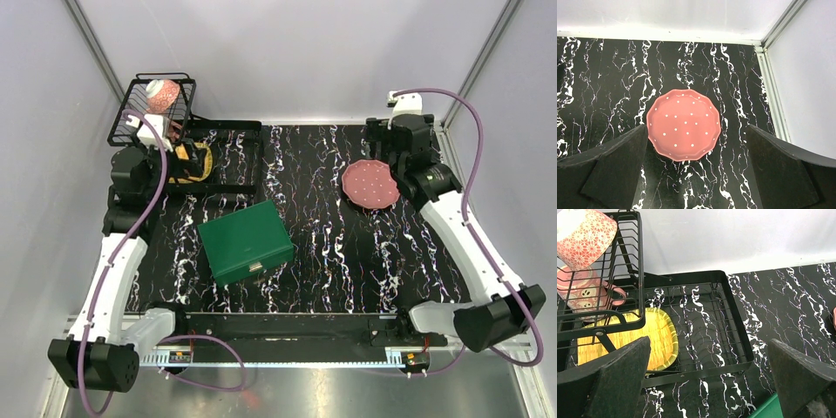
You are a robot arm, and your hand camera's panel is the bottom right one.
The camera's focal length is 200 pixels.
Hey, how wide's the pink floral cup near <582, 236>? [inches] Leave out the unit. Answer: 4.0
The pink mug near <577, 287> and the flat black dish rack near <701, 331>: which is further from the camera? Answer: flat black dish rack
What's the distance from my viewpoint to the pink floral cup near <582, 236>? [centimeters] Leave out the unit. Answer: 31.2
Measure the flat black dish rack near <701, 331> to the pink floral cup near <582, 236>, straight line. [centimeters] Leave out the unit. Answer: 32.8
